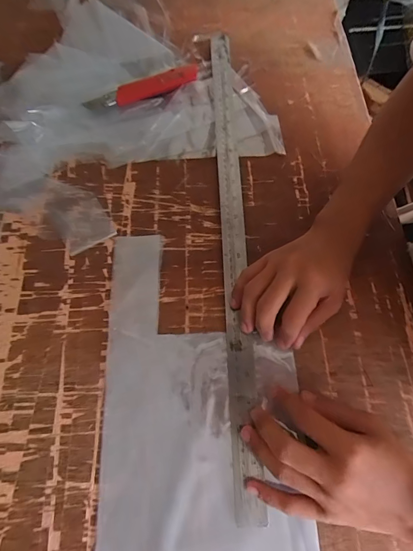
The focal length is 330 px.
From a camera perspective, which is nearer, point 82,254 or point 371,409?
point 371,409

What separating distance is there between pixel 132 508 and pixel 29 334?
0.19 metres

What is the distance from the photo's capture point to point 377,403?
1.062 feet

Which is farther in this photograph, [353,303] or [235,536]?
[353,303]

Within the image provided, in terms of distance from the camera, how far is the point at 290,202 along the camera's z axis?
41.9 centimetres

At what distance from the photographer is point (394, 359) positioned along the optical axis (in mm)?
343

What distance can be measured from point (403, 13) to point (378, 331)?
2.584ft

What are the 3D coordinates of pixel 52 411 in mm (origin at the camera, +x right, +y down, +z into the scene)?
(-147, 130, 318)

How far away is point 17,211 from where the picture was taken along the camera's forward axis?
406 millimetres

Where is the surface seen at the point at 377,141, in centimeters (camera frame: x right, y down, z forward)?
(18.2, -14.3, 35.6)

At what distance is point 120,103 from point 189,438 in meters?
0.42

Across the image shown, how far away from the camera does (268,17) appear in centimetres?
56.5

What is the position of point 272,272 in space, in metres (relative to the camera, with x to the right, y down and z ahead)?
(0.064, -0.003, 0.322)

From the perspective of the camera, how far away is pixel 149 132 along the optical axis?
1.459ft

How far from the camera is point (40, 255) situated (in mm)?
384

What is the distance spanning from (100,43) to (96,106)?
0.13 metres

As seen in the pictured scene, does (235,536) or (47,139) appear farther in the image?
(47,139)

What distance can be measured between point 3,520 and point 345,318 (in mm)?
368

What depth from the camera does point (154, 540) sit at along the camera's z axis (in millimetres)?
277

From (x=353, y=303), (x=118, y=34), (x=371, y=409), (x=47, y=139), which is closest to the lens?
(x=371, y=409)

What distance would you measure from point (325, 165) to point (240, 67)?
21.5 cm

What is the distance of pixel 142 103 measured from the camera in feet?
1.50

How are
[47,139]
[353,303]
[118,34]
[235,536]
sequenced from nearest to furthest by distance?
[235,536], [353,303], [47,139], [118,34]
